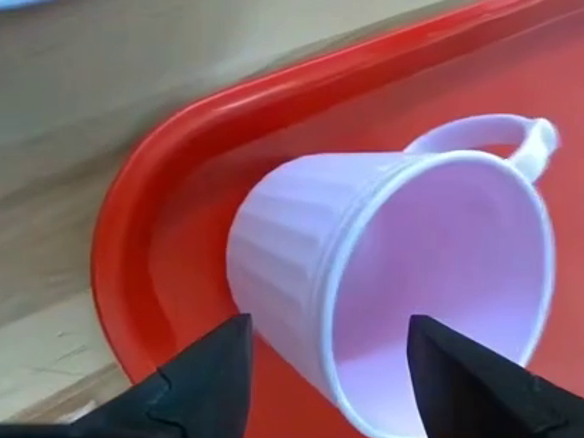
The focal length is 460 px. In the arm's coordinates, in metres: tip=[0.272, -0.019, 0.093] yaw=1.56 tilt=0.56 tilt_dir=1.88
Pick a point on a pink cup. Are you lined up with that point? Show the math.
Pink cup: at (382, 236)
Going straight down, the gripper lands at: (314, 326)
Error right in the image ≈ 0.059 m
Error up in the image ≈ 0.015 m
Image right, in the arm's axes = (cos(yaw), sin(yaw)) = (cos(1.56), sin(1.56)) = (0.011, 1.000)
Image up, in the arm's axes = (-sin(yaw), cos(yaw)) = (-1.000, 0.011)
Move = error right * image right + error up * image up = 0.059 * (0.011, 1.000) + 0.015 * (-1.000, 0.011) = (-0.014, 0.059) m
Goal = tip + move = (0.272, -0.019) + (-0.014, 0.059) = (0.258, 0.040) m
Distance to move = sqrt((-0.014)^2 + 0.059^2) = 0.061 m
Lined up (within 0.02 m)? 0.061 >= 0.02, so no
